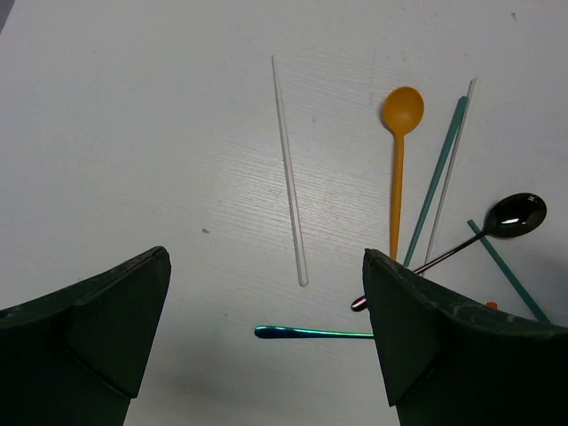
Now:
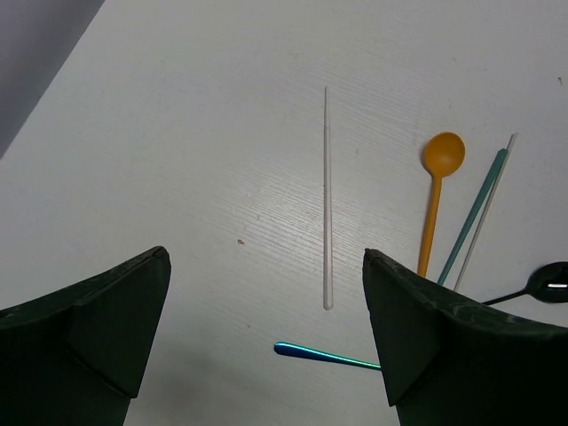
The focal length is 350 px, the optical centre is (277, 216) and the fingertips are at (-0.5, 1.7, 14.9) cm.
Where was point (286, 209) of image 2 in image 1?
[247, 190]
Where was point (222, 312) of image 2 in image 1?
[197, 305]
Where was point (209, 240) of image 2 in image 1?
[173, 234]
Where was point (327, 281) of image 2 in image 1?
[299, 258]
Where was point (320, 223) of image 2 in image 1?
[284, 200]
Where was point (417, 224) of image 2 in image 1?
[384, 187]
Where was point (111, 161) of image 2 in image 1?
[56, 165]
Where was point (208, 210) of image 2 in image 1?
[166, 204]
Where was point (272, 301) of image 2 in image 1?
[247, 286]
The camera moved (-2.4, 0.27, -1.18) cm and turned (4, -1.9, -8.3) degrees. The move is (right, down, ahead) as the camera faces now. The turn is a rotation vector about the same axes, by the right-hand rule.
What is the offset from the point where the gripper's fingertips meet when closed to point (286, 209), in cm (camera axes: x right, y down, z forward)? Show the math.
Same point in image 1: (247, 190)
Lens distortion: small
Corrected for the turn = (247, 190) rotated by (-4, 1.9, 8.3) degrees = (261, 211)
Disparity in x = 261 - 286 = -25 px
Pixels from centre = 261 - 277 = -16 px
Depth = (focal length × move right - pixels from centre × move ahead) / disparity = (350 × (-2.4) - (-16) × (-1.18)) / (-25) = (-840 - 18.88) / (-25) = -858.88 / (-25) = 34.4 cm
Right of the camera = (x - centre x) × depth / focal length = (286 - 277) × 34.4 / 350 = 0.9 cm
Down from the camera = (y - centre y) × depth / focal length = (209 - 216) × 34.4 / 350 = -0.7 cm
Offset = (right, down, depth) - fingertips = (0.9, -0.7, 34.4) - (-0.5, 1.7, 14.9) = (1.4, -2.4, 19.5) cm
Between the fingers? no
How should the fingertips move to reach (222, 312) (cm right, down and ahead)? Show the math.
Same point in image 1: (197, 305)
Lens distortion: small
Corrected for the turn = (197, 305) rotated by (-4, 1.9, 8.3) degrees = (194, 319)
Disparity in x = 194 - 222 = -28 px
Pixels from centre = 194 - 277 = -83 px
Depth = (focal length × move right - pixels from centre × move ahead) / disparity = (350 × (-2.4) - (-83) × (-1.18)) / (-28) = (-840 - 97.94) / (-28) = -937.94 / (-28) = 33.5 cm
Right of the camera = (x - centre x) × depth / focal length = (222 - 277) × 33.5 / 350 = -5.3 cm
Down from the camera = (y - centre y) × depth / focal length = (312 - 216) × 33.5 / 350 = 9.2 cm
Offset = (right, down, depth) - fingertips = (-5.3, 9.2, 33.5) - (-0.5, 1.7, 14.9) = (-4.8, 7.5, 18.6) cm
Between the fingers? no
